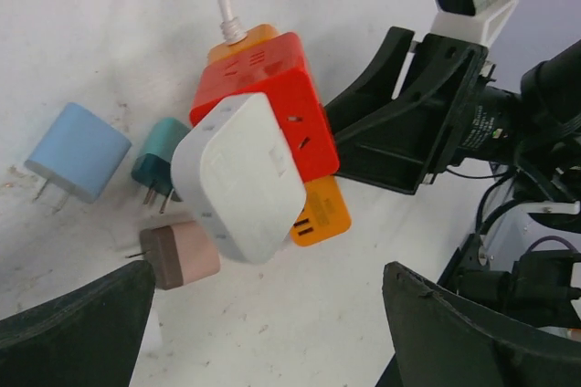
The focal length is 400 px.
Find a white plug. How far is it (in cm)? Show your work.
Position in the image: (237, 183)
Edge pixels: (208, 114), (271, 257)
Size in the image = √((271 − 208)² + (257 − 114)²) = 156 px
Physical size ≈ 7.0 cm
Depth = focal length × physical size ÷ size in the image = 400 × 7.0 ÷ 156 = 17.9 cm
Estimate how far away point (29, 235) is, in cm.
22.8
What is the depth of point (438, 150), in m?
0.27
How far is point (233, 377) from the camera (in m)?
0.31
